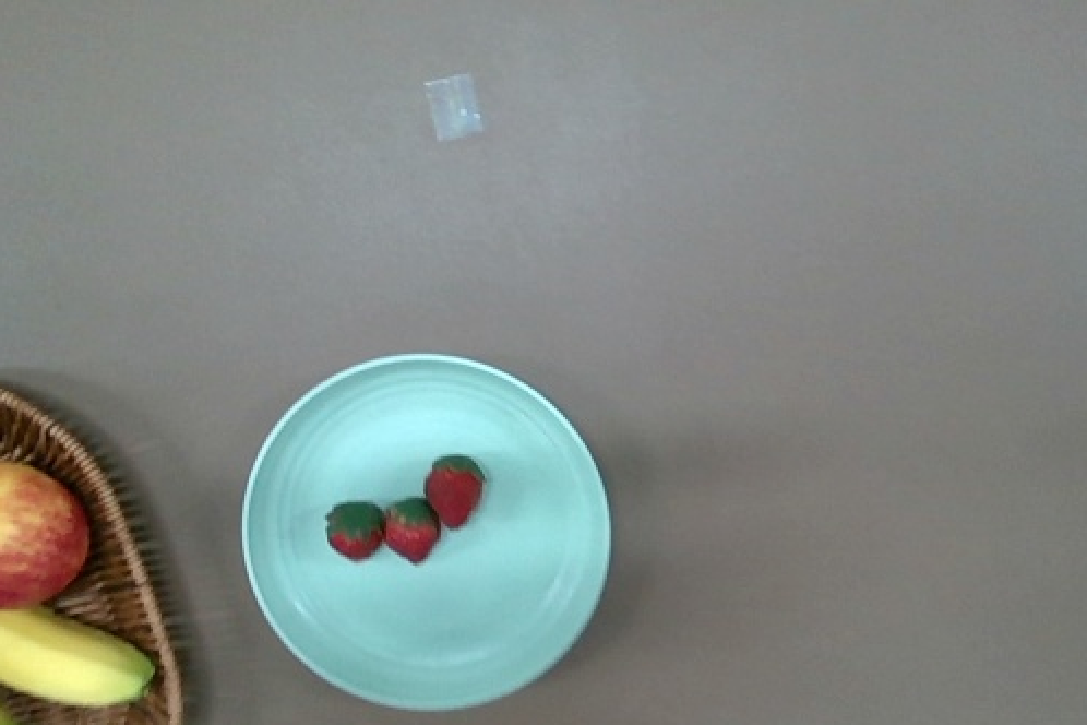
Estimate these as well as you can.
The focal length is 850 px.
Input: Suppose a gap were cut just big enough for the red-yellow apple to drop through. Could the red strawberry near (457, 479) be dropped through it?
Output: yes
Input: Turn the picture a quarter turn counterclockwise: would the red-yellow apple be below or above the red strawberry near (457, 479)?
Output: below
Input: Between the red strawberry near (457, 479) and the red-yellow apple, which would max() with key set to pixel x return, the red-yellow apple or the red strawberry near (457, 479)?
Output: the red strawberry
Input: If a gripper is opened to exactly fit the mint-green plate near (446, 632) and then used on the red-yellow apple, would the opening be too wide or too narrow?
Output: too wide
